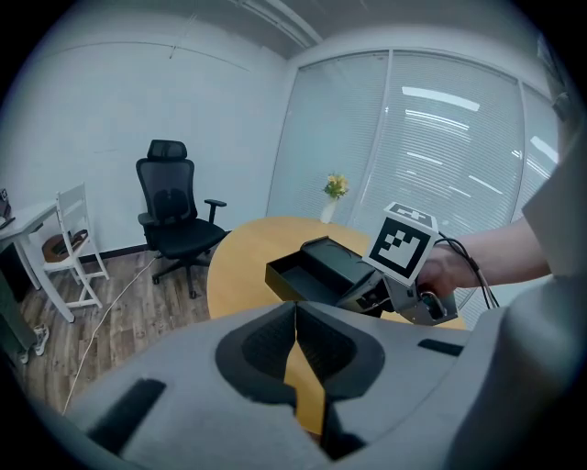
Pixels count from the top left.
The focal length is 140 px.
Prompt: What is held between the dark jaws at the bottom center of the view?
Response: Nothing

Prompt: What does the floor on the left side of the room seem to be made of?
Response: Wood or wood-look planks

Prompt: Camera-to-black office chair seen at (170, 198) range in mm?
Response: 952

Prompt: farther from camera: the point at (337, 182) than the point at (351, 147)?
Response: No.

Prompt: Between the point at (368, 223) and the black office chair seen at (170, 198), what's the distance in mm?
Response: 1688

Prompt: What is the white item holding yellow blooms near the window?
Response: It is a vase of flowers.

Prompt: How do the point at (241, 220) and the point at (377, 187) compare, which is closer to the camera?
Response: point at (377, 187)

